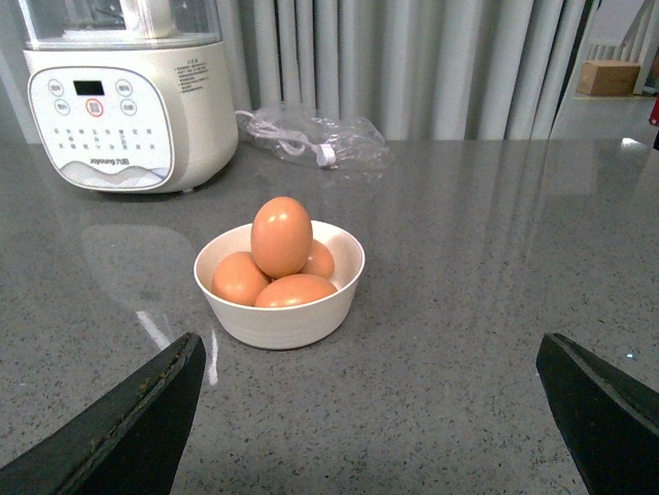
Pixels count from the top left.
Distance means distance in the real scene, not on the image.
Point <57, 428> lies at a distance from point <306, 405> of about 5 inches.
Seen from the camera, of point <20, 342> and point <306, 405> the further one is point <20, 342>.
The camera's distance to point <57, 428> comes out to 9 inches.
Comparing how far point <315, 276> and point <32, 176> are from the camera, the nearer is point <315, 276>.
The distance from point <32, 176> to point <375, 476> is 25 inches.
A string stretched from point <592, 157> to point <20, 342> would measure 29 inches.
